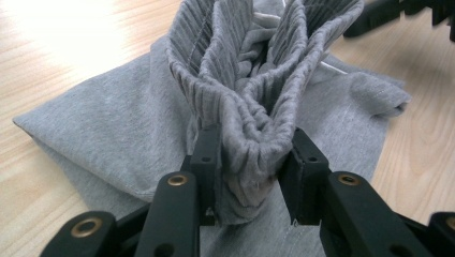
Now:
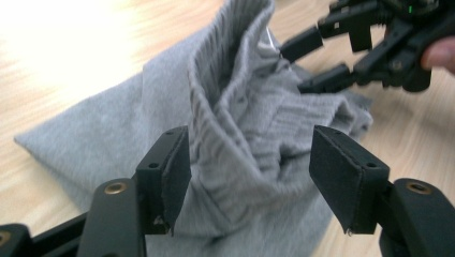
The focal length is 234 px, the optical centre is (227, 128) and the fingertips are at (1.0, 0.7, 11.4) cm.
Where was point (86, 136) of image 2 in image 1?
[88, 117]
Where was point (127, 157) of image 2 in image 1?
[133, 141]
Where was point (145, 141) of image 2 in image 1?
[154, 124]
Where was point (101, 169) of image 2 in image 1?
[103, 150]
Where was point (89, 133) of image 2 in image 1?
[92, 114]
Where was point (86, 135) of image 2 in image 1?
[88, 116]
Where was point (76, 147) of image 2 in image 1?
[77, 127]
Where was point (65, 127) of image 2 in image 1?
[67, 108]
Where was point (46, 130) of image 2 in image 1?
[46, 110]
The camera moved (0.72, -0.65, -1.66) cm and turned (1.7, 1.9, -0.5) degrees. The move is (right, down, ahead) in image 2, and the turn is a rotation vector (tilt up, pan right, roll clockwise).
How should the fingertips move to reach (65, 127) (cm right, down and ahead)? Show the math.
Same point in image 1: (67, 108)
Lens distortion: small, but the parallax is too slight for a reliable depth
Estimated depth ≈ 15.3 cm
Right of the camera = (x - centre x) * depth / focal length = (65 - 227) * 15.3 / 234 = -10.6 cm
Down from the camera = (y - centre y) * depth / focal length = (127 - 128) * 15.3 / 234 = -0.1 cm
From the fingertips = (right, down, depth) - fingertips = (-10.6, -0.1, 15.3) - (1.0, 0.7, 11.4) = (-11.6, -0.8, 3.9) cm
Between the fingers? no
